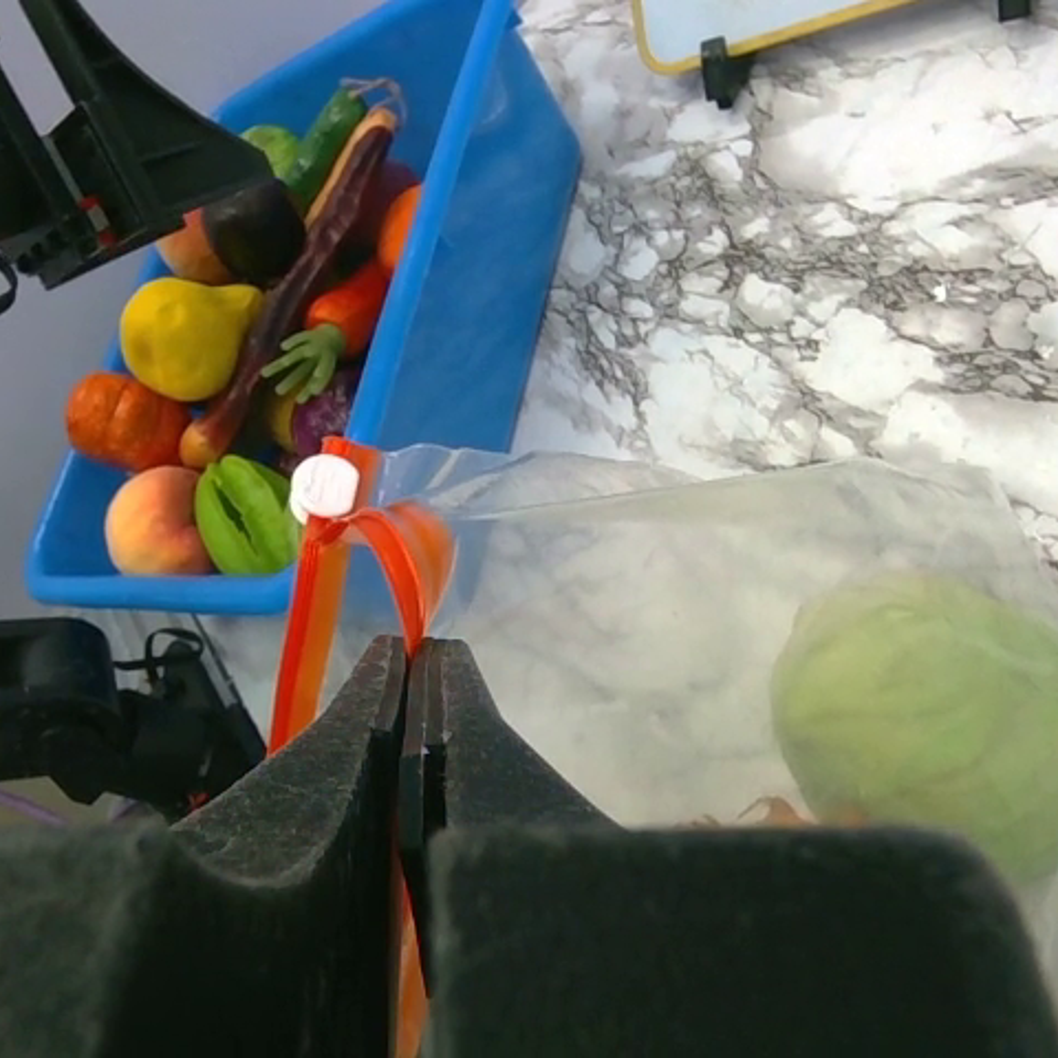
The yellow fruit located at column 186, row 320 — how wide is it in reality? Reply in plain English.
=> Somewhere near 72 mm.
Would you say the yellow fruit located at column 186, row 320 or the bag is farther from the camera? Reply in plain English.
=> The yellow fruit is the farther one.
